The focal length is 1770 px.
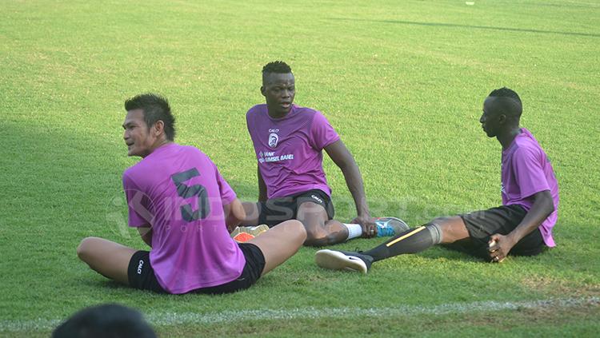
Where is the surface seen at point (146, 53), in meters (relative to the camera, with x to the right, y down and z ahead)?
(-3.13, -2.37, 36.19)

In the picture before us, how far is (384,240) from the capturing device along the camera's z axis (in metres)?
14.7

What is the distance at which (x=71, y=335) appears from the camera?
13.8 feet

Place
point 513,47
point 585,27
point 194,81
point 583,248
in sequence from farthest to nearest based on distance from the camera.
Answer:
point 585,27
point 513,47
point 194,81
point 583,248

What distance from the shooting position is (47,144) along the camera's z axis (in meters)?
21.9

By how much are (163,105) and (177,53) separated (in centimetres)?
2463

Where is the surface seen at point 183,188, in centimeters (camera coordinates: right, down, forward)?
(-74, 13, 1128)

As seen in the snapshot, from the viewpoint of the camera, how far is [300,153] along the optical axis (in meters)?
15.4

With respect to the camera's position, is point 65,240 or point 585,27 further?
point 585,27

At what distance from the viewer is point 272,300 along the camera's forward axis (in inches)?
443

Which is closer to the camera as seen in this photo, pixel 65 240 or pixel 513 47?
pixel 65 240

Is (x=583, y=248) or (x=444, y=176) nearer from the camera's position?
(x=583, y=248)

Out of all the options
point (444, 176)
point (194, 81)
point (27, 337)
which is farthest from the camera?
point (194, 81)

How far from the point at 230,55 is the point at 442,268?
2366cm

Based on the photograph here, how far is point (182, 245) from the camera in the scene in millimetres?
11187

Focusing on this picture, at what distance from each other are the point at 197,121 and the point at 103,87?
4.70 meters

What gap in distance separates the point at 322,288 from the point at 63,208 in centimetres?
519

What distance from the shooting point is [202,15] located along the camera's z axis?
163ft

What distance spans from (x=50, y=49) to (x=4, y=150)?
1527 centimetres

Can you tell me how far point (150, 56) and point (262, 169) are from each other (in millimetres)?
19864

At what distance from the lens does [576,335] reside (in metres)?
10.0

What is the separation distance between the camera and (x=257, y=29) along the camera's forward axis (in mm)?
44406

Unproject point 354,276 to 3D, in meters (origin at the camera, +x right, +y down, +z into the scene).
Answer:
(0.38, 0.75, 12.45)
